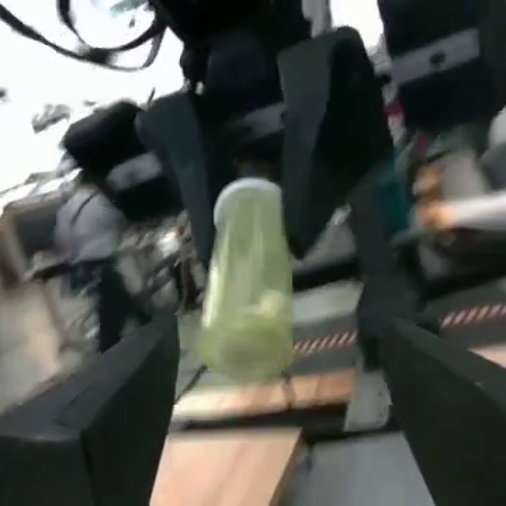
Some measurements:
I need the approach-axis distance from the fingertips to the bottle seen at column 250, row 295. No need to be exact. About 1 cm along the axis.
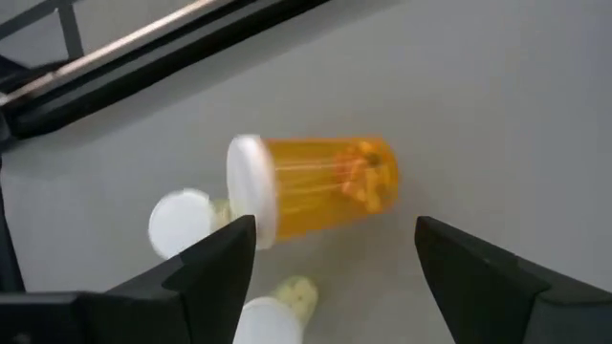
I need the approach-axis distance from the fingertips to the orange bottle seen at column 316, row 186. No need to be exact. About 2 cm along the axis.
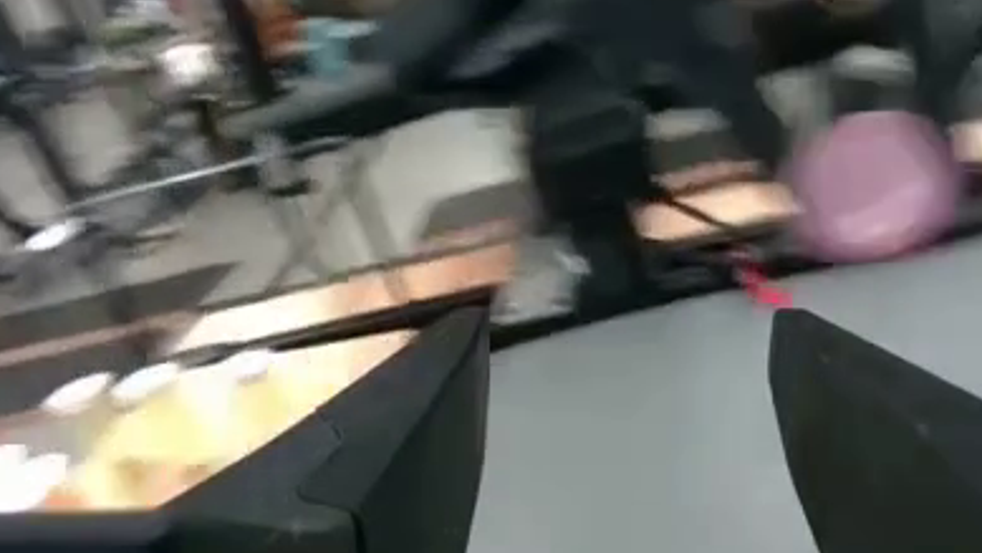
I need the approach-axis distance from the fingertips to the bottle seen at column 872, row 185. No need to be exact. About 4 cm along the axis.
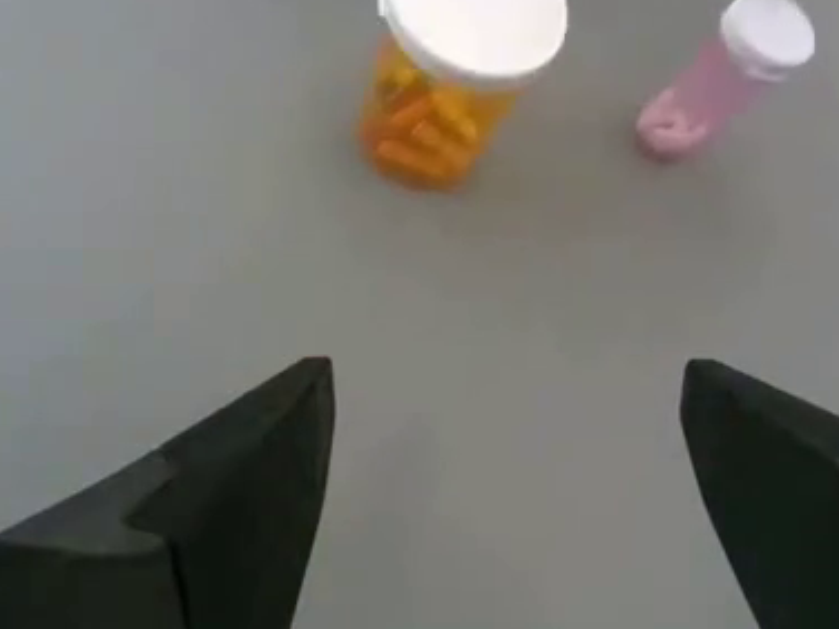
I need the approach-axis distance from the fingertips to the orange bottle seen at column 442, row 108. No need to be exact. About 9 cm along the axis.
